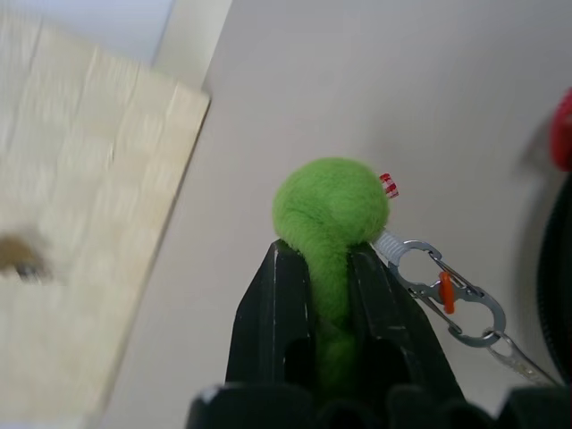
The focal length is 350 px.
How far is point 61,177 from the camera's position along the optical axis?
0.27 meters

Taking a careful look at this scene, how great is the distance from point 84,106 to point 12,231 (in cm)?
10.9

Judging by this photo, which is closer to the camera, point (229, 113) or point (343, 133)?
point (343, 133)

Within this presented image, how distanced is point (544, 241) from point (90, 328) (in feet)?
1.20

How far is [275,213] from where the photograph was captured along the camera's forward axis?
9.3cm

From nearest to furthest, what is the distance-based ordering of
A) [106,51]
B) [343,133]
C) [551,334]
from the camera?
1. [551,334]
2. [343,133]
3. [106,51]

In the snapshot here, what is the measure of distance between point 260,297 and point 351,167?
0.04 meters

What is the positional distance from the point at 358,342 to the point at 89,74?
0.892ft

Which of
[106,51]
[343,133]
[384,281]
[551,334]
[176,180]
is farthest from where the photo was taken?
[176,180]

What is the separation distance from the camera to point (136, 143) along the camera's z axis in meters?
0.29

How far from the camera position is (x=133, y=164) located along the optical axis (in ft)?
0.98

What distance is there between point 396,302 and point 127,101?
27.7cm

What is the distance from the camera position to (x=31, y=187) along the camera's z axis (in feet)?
0.84

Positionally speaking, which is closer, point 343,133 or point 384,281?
point 384,281

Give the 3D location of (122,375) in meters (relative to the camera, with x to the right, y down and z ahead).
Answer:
(-0.172, 0.168, 0.367)

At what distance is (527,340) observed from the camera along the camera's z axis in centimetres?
10.9

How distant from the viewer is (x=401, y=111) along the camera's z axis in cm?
16.7

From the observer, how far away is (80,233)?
292 mm

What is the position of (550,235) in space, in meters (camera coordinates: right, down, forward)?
(0.086, 0.006, 0.112)

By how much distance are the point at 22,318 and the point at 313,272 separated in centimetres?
32.2

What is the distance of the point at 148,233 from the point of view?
327 millimetres

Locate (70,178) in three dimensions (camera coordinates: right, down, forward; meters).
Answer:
(-0.167, -0.030, 0.269)

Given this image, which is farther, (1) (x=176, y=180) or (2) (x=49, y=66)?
(1) (x=176, y=180)
